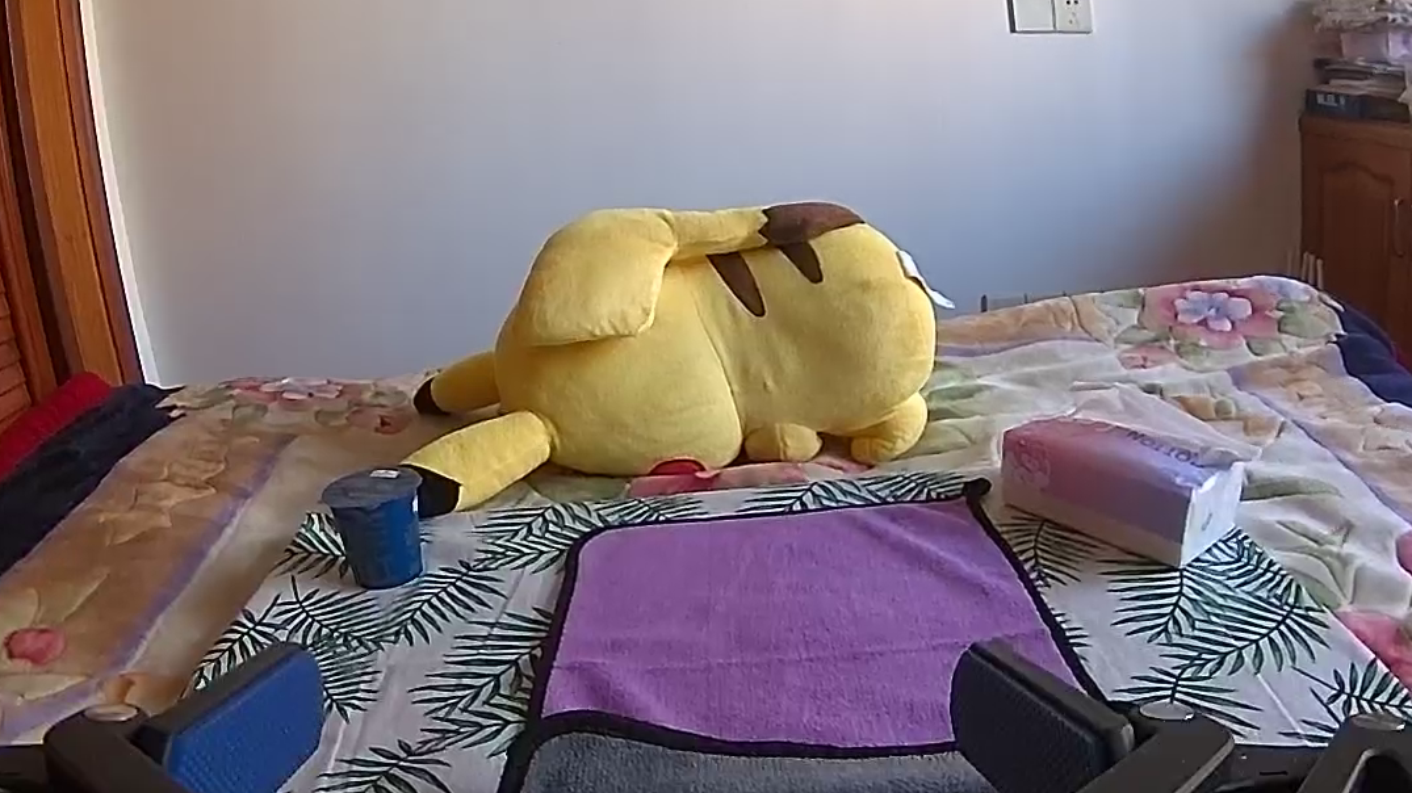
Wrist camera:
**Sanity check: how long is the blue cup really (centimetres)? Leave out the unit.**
7.9

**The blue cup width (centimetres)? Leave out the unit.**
5.4

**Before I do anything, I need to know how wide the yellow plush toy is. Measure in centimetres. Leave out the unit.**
21.9

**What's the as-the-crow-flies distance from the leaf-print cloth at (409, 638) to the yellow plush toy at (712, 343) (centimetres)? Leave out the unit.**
36.3

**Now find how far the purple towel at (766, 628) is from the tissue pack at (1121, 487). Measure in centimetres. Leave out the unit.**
24.2

